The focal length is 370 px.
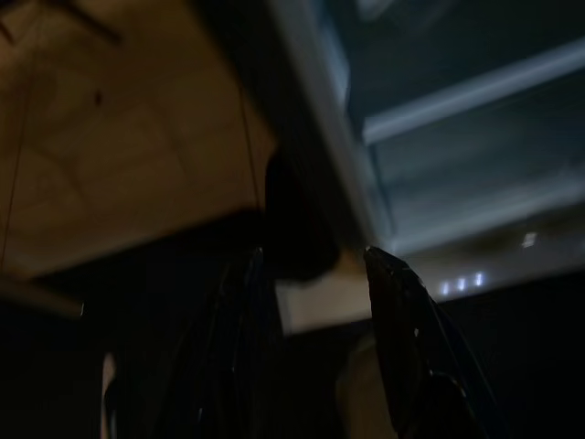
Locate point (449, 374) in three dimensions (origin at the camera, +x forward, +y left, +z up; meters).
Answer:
(0.064, -0.027, -0.027)

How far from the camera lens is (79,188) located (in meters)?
0.807

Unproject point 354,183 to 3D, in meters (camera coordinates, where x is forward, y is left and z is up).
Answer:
(0.253, -0.040, 0.024)

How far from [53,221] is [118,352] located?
375 millimetres

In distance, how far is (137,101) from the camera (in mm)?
843

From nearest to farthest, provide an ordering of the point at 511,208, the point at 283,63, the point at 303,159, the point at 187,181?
the point at 283,63 < the point at 303,159 < the point at 511,208 < the point at 187,181

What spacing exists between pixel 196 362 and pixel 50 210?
905mm

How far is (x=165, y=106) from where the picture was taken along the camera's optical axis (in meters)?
0.815

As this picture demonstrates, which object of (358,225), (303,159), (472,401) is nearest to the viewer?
(472,401)

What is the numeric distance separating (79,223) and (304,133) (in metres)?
0.748

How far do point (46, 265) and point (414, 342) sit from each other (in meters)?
0.882

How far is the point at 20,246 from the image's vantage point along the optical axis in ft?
2.607

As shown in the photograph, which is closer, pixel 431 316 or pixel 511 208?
pixel 431 316

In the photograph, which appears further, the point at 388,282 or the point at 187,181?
the point at 187,181

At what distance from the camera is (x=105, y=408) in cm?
55.9

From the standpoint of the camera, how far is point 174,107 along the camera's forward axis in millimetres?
807

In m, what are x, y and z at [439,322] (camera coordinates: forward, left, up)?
(0.076, -0.029, -0.021)

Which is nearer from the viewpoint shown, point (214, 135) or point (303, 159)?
point (303, 159)

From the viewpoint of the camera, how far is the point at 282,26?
0.427 ft

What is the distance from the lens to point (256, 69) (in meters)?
0.146

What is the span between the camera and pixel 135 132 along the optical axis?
81.6 centimetres

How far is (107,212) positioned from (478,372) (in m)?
0.823

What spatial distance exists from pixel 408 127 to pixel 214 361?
0.750ft
